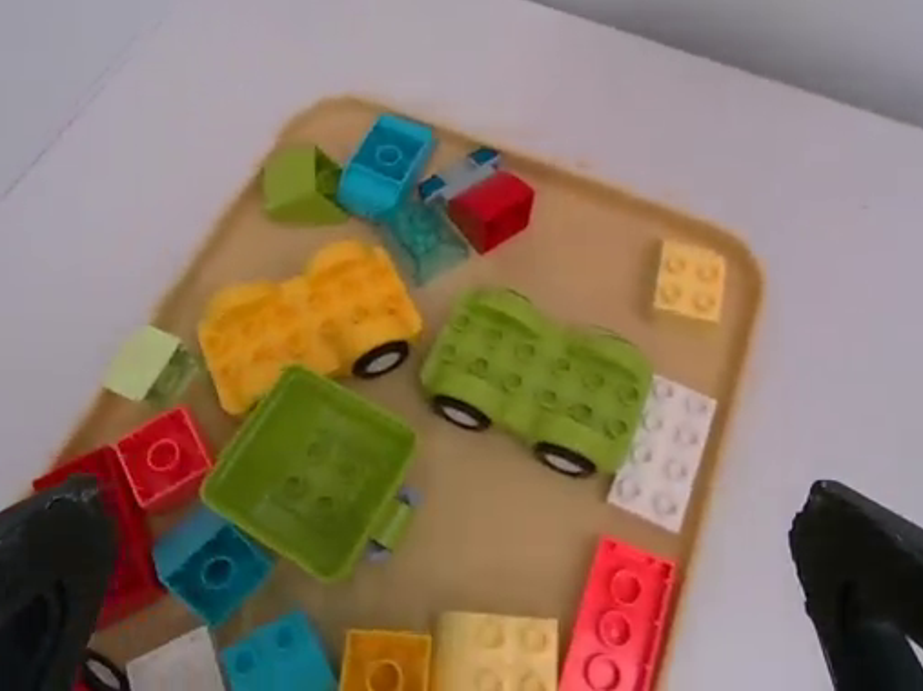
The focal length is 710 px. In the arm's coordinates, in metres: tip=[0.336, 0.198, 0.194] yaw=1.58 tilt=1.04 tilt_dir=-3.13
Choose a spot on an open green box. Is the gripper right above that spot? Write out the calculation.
Open green box: at (308, 470)
Spot straight below the gripper: (455, 651)
Error right in the picture ~ -0.061 m
Error up in the picture ~ 0.068 m
Picture right, in the arm's axes = (cos(yaw), sin(yaw)) = (cos(1.58), sin(1.58)) = (-0.009, 1.000)
Picture up, in the arm's axes = (-sin(yaw), cos(yaw)) = (-1.000, -0.009)
Move = error right * picture right + error up * picture up = -0.061 * (-0.009, 1.000) + 0.068 * (-1.000, -0.009) = (-0.067, -0.062) m
Goal = tip + move = (0.336, 0.198) + (-0.067, -0.062) = (0.269, 0.136) m
Length of the move = sqrt((-0.067)**2 + (-0.062)**2) = 0.091 m
Lined up (within 0.02 m)? 0.091 >= 0.02, so no
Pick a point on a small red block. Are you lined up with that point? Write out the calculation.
Small red block: at (490, 208)
Spot straight below the gripper: (455, 651)
Error right in the picture ~ 0.020 m
Error up in the picture ~ 0.193 m
Picture right, in the arm's axes = (cos(yaw), sin(yaw)) = (cos(1.58), sin(1.58)) = (-0.009, 1.000)
Picture up, in the arm's axes = (-sin(yaw), cos(yaw)) = (-1.000, -0.009)
Move = error right * picture right + error up * picture up = 0.020 * (-0.009, 1.000) + 0.193 * (-1.000, -0.009) = (-0.193, 0.018) m
Goal = tip + move = (0.336, 0.198) + (-0.193, 0.018) = (0.143, 0.216) m
Length of the move = sqrt((-0.193)**2 + 0.018**2) = 0.194 m
Lined up (within 0.02 m)? 0.194 >= 0.02, so no
